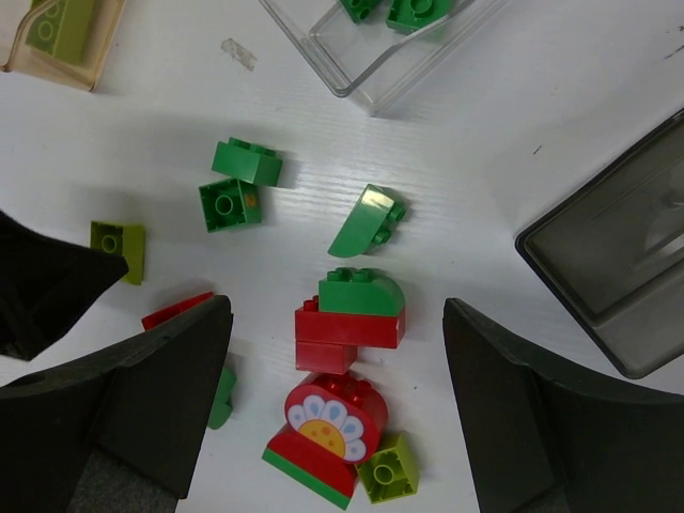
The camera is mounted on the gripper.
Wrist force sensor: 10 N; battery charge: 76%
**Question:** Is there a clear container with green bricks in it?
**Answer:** Yes, at the top.

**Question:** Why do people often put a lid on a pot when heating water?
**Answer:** A lid keeps the heat in, so the water boils sooner.

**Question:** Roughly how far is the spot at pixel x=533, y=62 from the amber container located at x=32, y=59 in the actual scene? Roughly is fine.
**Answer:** 318 millimetres.

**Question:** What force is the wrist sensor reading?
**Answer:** The wrist force sensor is reading 10 N.

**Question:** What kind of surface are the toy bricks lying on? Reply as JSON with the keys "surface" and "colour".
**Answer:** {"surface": "flat tabletop", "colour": "white or light grey"}

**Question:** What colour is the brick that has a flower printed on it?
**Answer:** The brick with the flower on it is red.

